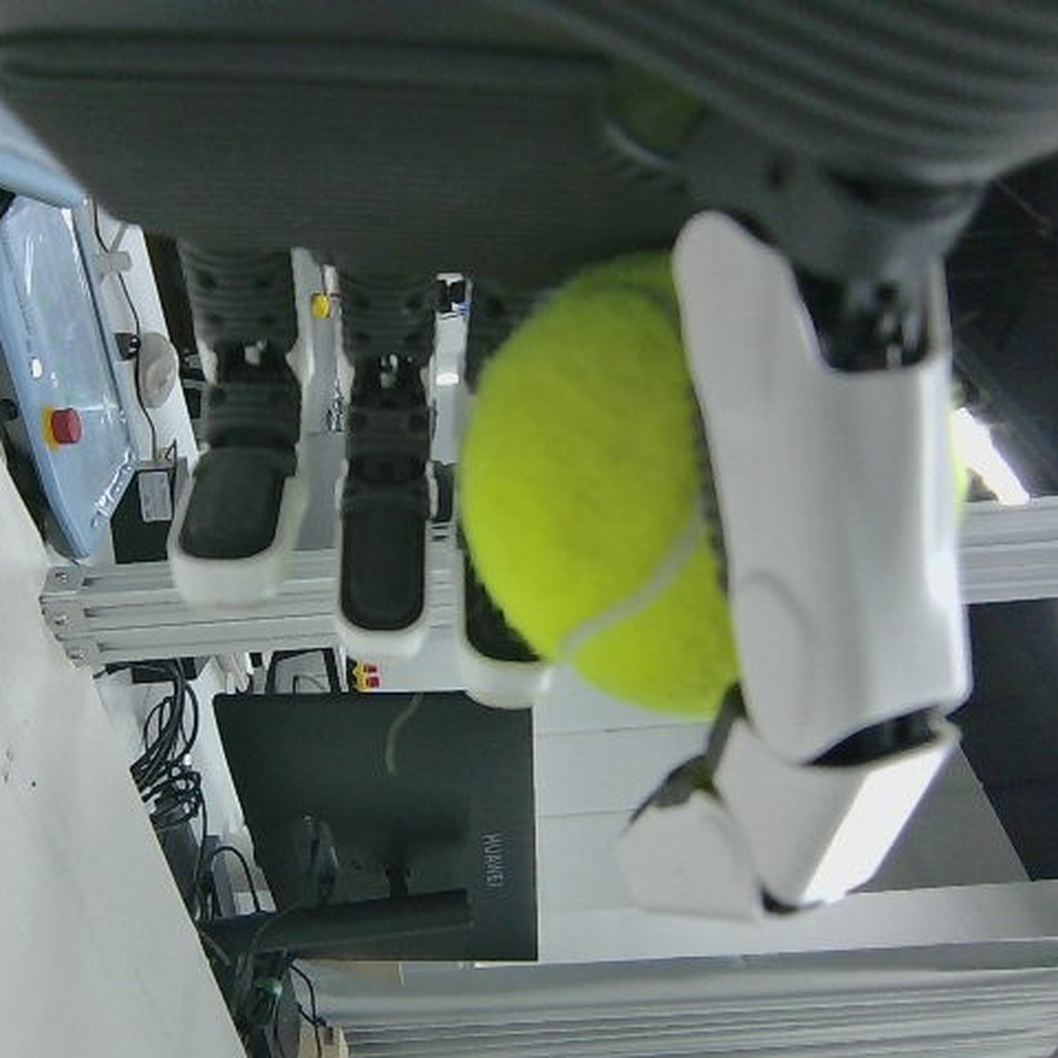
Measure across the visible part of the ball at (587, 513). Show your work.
Real size ~ 4.6 cm
Edge pixels: (553, 295), (616, 694)
Size in the image = sqrt((616 - 553)**2 + (694 - 295)**2) = 404 px
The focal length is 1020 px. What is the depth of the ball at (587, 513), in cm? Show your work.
Depth = focal length * real size / size in the image = 1020 * 4.6 / 404 = 11.6 cm
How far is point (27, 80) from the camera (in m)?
0.08
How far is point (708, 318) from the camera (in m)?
0.08
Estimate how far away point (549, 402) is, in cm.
10.9
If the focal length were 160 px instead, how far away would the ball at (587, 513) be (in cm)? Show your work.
Depth = focal length * real size / size in the image = 160 * 4.6 / 404 = 1.8 cm
